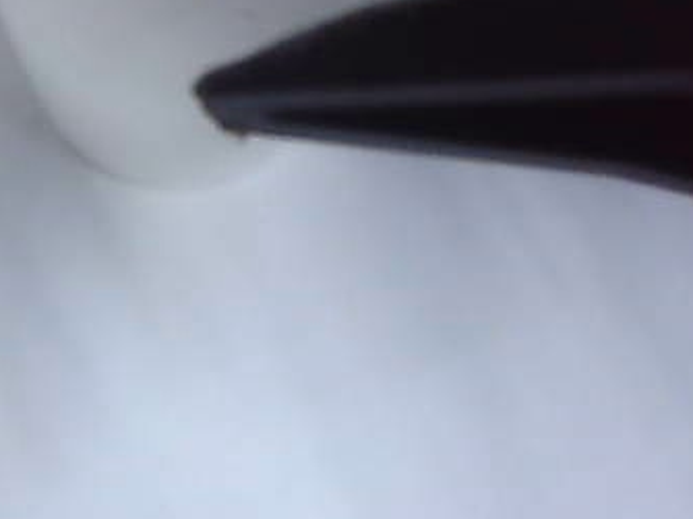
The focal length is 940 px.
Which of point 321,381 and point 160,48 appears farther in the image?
point 321,381

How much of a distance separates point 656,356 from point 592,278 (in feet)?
0.08

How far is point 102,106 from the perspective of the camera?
0.534 feet

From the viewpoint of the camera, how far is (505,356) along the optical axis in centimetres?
22.3

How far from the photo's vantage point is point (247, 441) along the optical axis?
205 millimetres

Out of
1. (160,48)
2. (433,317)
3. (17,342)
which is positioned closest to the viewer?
(160,48)

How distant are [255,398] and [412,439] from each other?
0.04 meters

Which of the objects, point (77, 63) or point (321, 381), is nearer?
point (77, 63)

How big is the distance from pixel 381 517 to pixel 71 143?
0.11 meters

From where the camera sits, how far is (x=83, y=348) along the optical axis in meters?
0.20

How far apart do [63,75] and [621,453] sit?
0.15 meters

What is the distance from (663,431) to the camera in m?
0.23

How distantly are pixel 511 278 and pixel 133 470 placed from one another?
98mm

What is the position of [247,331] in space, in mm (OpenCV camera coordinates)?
(-22, 16, 210)

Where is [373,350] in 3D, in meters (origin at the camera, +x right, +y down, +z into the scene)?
(0.006, 0.021, 0.216)

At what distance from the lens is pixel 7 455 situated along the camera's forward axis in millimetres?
193

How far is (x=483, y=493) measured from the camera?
0.21 meters

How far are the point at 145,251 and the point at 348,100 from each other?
0.13 m

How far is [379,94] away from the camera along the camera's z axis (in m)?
0.08

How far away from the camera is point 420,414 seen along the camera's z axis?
0.21 metres

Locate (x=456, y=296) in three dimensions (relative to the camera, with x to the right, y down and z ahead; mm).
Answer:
(25, 9, 223)

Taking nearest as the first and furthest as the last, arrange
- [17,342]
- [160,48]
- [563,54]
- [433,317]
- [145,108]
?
[563,54], [160,48], [145,108], [17,342], [433,317]

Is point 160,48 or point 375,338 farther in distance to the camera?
point 375,338
